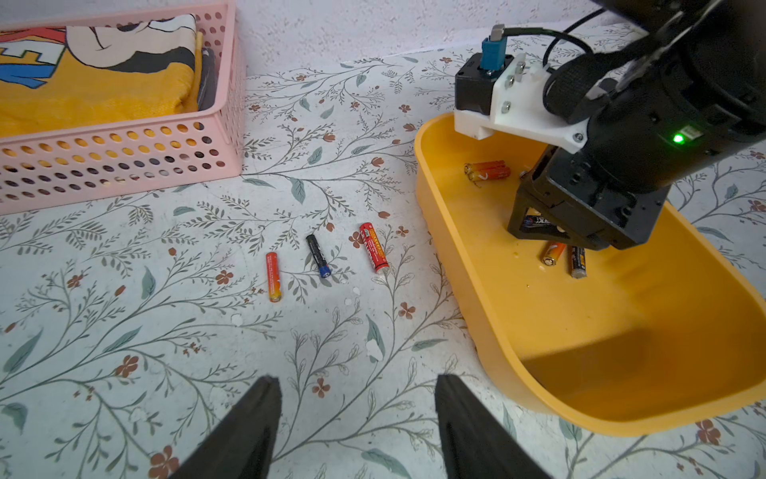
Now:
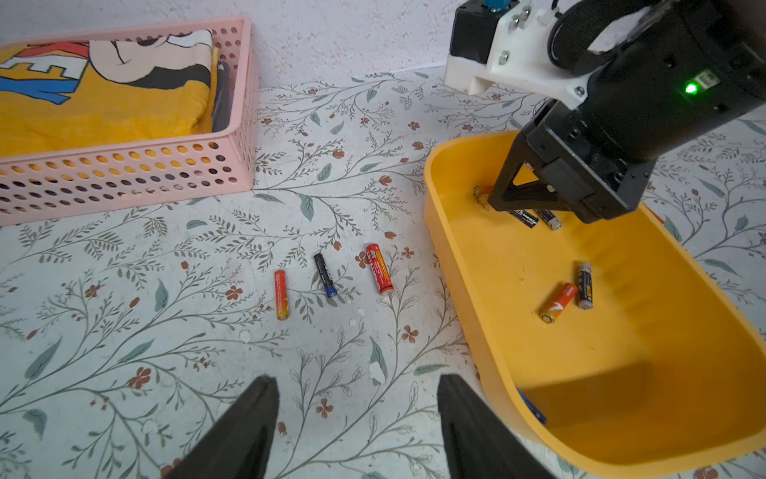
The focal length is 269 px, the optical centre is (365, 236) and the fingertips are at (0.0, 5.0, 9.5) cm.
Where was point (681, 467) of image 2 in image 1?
[683, 419]
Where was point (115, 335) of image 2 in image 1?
[100, 325]
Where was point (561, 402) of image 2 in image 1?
[563, 370]
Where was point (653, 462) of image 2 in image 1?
[655, 417]
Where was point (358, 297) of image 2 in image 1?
[353, 277]
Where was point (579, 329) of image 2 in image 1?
[574, 298]
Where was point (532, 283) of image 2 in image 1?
[526, 256]
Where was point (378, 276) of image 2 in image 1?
[372, 255]
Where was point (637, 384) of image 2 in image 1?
[635, 349]
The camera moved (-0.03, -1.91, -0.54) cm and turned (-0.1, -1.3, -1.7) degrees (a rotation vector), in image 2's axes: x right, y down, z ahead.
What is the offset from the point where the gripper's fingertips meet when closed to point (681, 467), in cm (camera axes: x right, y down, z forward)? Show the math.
Same point in image 1: (683, 419)
Lens distortion: small, but non-square pixels can throw off triangulation
Estimated depth ≈ 13.4 cm
Right of the camera ≈ 15.8 cm
Down from the camera ≈ 10.7 cm
From the fingertips = (right, down, depth) − fingertips = (15.8, 10.7, 13.4) − (0.0, 5.0, 9.5) = (15.8, 5.7, 3.9) cm
Between the fingers? no
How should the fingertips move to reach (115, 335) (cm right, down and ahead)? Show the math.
Same point in image 1: (100, 325)
Lens distortion: small
Corrected for the turn = (100, 325) rotated by (0.1, 1.3, 1.7) degrees = (109, 315)
Shift in y = 315 − 335 = -20 px
Pixels from centre = 315 − 236 = 79 px
Depth = (focal length × move down − pixels from centre × move ahead) / shift = (269 × (-1.91) − 79 × (-0.54)) / (-20) = (-513.79 − (-42.66)) / (-20) = -471.13 / (-20) = 23.6 cm
Right of the camera ≈ -21.9 cm
Down from the camera ≈ 8.2 cm
From the fingertips = (right, down, depth) − fingertips = (-21.9, 8.2, 23.6) − (0.0, 5.0, 9.5) = (-21.9, 3.2, 14.1) cm
Between the fingers? no
